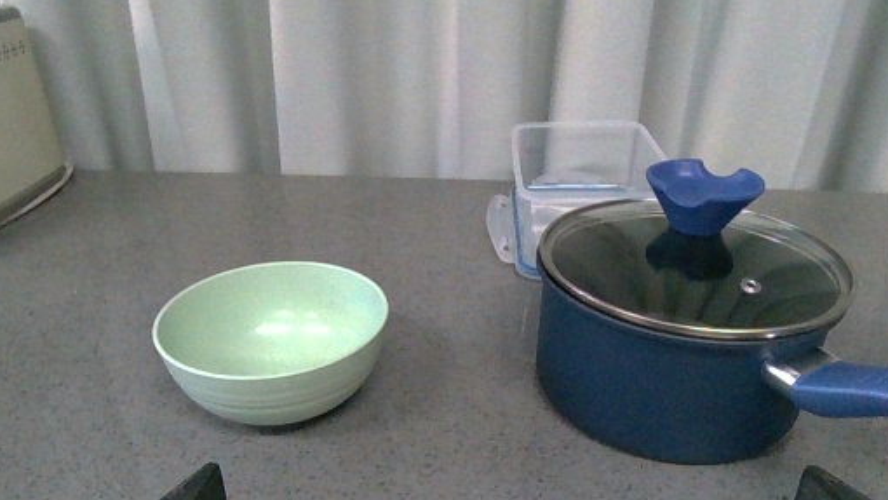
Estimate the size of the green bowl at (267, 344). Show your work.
Physical size ≈ 12.3 cm
Edges: (154, 343), (380, 343)
Apparent size = 380 - 154 = 226 px
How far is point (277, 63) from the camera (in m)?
0.73
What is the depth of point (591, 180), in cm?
75.0
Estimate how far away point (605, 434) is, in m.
0.39
